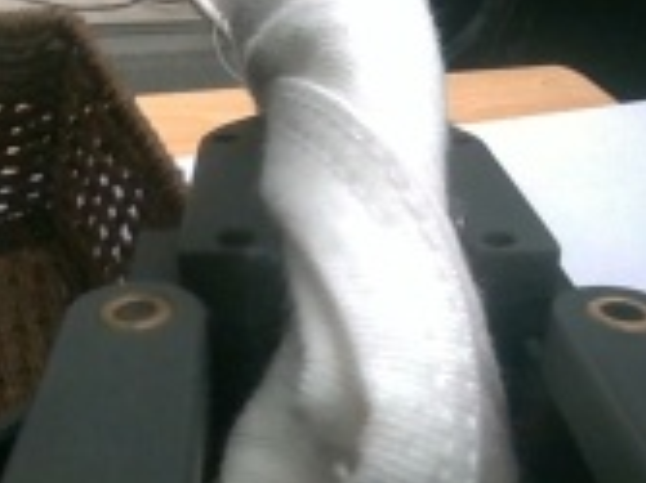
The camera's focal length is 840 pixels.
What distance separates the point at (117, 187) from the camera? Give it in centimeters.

33.8 centimeters

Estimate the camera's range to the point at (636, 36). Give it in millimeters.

1488 millimeters

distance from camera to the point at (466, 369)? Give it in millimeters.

74 millimeters

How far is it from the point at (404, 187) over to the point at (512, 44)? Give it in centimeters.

175.9 centimeters

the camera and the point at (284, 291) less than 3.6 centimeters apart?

nope

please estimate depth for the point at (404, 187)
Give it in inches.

3.2 inches

